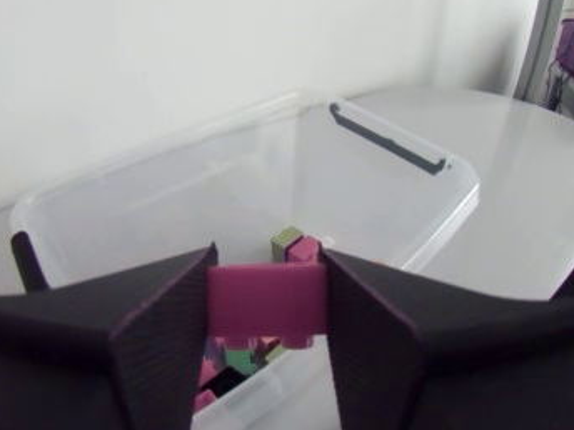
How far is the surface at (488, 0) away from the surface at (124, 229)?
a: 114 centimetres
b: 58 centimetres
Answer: a
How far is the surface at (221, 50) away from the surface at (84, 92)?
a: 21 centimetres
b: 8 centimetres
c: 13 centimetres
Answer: a
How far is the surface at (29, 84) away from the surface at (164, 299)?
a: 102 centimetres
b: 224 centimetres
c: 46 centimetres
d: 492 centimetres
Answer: c
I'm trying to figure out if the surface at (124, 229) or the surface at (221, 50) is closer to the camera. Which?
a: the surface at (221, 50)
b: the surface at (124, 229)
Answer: b
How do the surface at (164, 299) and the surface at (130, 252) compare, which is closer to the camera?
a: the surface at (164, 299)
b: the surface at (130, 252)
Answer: a
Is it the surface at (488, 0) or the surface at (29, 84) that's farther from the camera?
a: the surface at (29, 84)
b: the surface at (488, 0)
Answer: b
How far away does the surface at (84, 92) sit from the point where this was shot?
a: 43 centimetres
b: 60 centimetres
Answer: a
